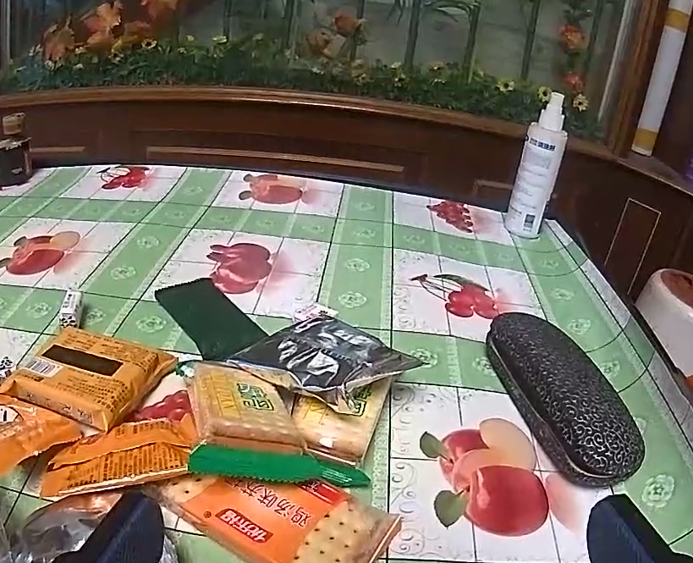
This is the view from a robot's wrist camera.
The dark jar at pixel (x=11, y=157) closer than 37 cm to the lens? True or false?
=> false
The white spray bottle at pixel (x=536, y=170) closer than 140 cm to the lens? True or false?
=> true
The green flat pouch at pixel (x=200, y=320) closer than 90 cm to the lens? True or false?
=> true
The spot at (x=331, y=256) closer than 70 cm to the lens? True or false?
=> true
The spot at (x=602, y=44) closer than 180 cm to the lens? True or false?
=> true
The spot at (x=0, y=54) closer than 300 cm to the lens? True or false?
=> true
